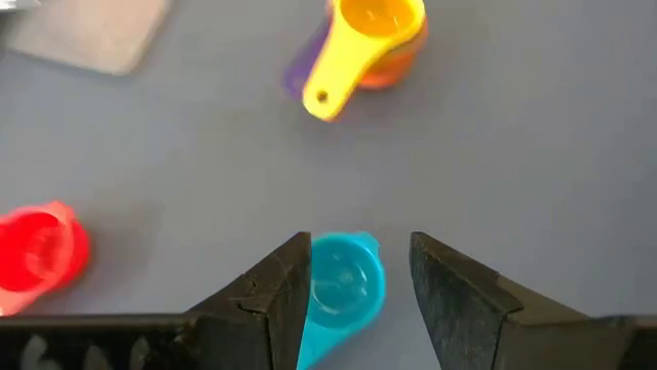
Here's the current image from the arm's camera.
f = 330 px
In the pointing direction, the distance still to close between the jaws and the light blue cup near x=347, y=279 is 0.128m.
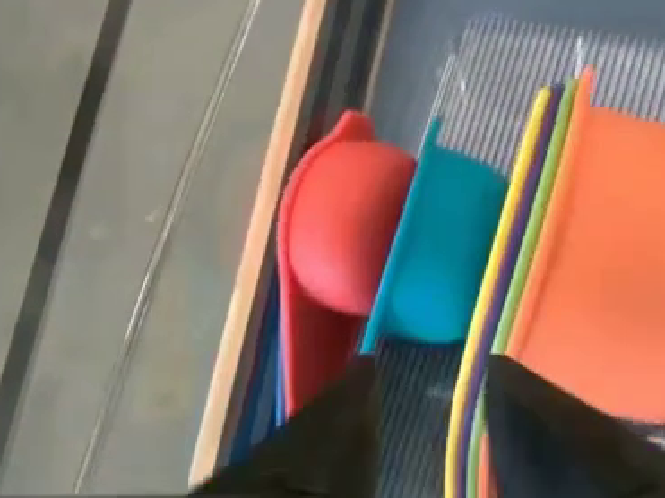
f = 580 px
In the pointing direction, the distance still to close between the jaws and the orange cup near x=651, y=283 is 0.034m.
